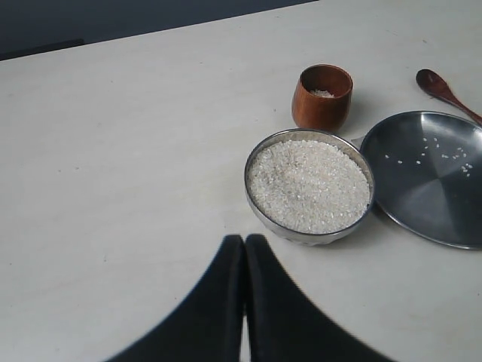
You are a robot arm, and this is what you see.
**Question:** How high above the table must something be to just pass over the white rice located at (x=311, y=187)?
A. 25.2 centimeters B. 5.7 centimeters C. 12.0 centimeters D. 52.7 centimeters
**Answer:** B

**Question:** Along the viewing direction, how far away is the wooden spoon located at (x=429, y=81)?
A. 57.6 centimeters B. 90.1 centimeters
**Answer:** A

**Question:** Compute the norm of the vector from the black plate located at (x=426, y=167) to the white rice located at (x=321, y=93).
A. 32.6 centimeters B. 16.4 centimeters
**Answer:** B

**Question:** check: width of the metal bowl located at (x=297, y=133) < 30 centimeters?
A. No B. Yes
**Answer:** B

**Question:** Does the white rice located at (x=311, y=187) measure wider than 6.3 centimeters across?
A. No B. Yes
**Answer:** B

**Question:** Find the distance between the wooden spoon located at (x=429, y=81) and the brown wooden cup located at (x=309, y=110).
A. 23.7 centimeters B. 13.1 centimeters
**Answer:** A

